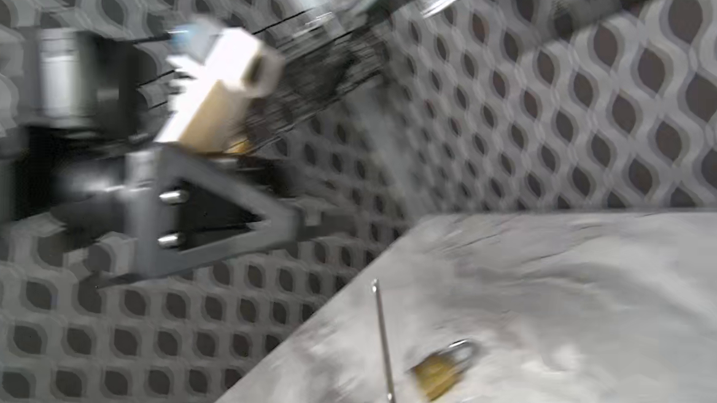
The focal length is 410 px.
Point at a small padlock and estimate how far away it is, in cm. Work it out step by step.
Pixel: (437, 373)
Endpoints: (419, 386), (476, 344)
Size in the image = sqrt((476 - 419)^2 + (386 - 344)^2) = 71 px
Real size: about 7.7 cm
Depth = focal length * real size / size in the image = 410 * 7.7 / 71 = 44.5 cm
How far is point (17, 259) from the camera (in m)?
0.561
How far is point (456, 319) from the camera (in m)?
0.505
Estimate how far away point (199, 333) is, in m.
0.690
